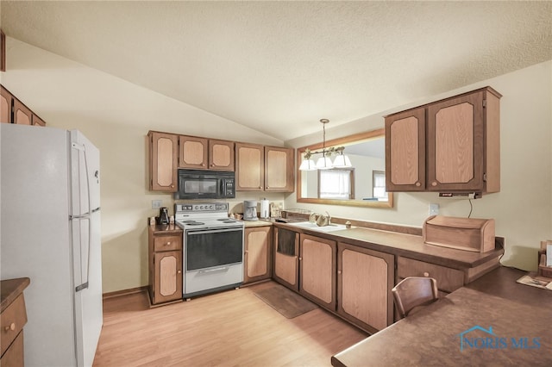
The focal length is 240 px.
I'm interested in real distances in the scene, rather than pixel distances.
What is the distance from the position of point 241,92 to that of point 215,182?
1.26m

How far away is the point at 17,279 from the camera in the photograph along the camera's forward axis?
4.15 ft

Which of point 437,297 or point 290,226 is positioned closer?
point 437,297

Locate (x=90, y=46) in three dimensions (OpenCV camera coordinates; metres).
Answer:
(-1.87, -1.38, 2.42)

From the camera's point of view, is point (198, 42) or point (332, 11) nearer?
point (332, 11)

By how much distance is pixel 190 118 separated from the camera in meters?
3.48

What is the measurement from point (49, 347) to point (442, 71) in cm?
319

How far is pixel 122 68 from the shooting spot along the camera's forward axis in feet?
9.10

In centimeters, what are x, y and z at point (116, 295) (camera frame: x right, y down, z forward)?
(-198, 139, 298)

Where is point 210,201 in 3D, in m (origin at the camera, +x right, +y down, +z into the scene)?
(-0.97, 0.26, 3.57)

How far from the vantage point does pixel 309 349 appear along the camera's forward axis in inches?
77.7

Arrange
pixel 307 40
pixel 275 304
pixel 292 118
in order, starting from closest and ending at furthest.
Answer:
pixel 307 40 → pixel 275 304 → pixel 292 118

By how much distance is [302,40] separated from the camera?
179 cm

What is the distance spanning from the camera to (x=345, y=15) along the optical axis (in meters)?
1.49

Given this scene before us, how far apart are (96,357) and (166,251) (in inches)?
41.6

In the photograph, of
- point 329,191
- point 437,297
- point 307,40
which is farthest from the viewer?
point 329,191

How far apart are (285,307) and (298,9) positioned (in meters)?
2.73

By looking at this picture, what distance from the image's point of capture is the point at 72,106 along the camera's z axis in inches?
109

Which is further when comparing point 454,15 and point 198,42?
point 198,42

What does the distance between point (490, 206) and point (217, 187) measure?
2.90m

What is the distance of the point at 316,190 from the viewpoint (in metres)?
4.26

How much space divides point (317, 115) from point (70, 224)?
2.62 m

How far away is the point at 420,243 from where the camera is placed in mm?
2047
